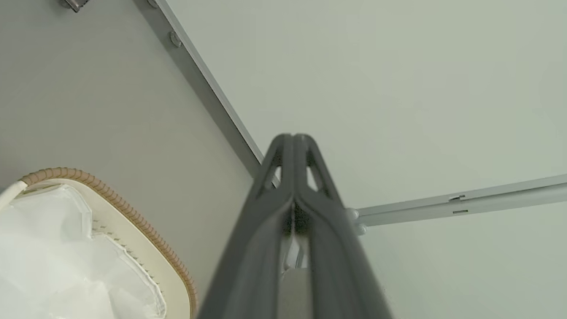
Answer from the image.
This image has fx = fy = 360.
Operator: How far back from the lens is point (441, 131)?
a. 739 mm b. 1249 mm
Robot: a
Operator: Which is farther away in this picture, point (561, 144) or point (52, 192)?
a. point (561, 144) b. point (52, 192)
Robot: a
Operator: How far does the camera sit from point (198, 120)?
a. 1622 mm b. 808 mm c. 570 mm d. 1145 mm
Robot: b
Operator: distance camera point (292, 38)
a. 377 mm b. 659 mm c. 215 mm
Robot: b
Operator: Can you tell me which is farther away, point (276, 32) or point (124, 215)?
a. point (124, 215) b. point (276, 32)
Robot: b
